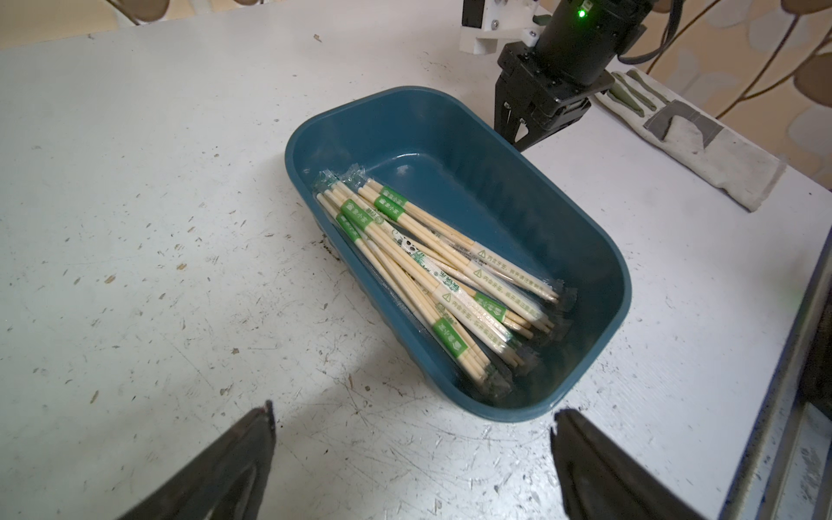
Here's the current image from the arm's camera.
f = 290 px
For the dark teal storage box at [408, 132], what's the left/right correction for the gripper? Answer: 7mm to the left
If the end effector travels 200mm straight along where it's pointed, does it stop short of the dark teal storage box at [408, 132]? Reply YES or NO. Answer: YES
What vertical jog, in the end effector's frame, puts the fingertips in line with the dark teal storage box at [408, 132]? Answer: 59mm up
